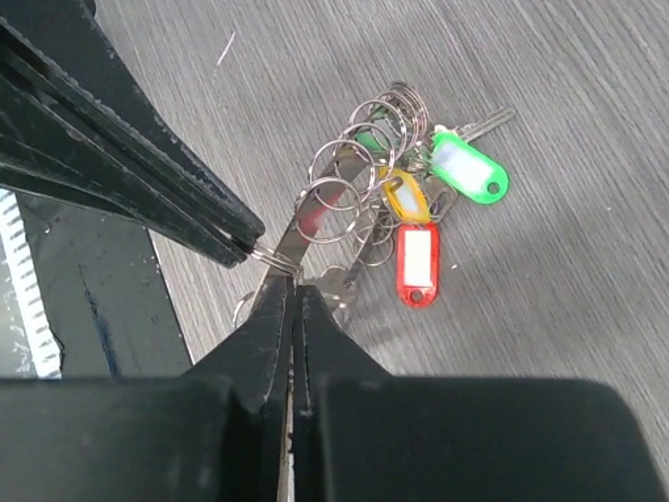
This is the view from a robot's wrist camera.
[request] What's the range from the camera to point (383, 8) in centimeters? Roughly is fine.
[reply] about 29 centimeters
[request] Along the viewing direction, how far away is point (465, 301) in centimeters? Roughly is fine.
[reply] about 27 centimeters
[request] Find the distance between point (108, 267) and the camera. I need it in centimeters. Roughly is fine.
[reply] about 34 centimeters
